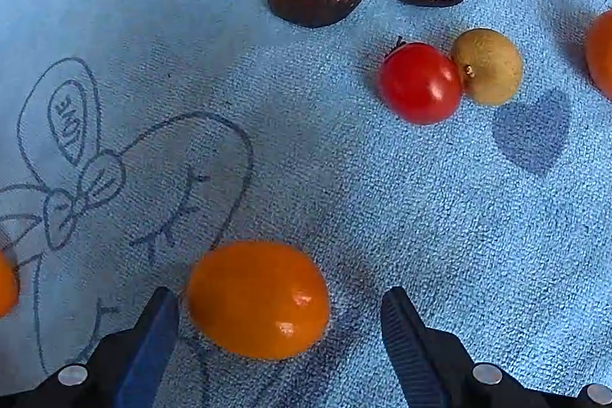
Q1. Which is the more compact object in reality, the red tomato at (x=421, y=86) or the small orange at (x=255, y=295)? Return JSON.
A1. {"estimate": "red tomato"}

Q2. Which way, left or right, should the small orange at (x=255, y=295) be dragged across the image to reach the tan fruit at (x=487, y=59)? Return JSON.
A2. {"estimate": "right"}

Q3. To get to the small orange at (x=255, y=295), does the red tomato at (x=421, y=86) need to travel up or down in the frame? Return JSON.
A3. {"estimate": "down"}

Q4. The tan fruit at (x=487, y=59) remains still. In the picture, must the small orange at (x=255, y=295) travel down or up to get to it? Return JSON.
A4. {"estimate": "up"}

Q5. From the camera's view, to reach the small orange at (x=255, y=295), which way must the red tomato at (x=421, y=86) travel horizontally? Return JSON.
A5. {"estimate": "left"}

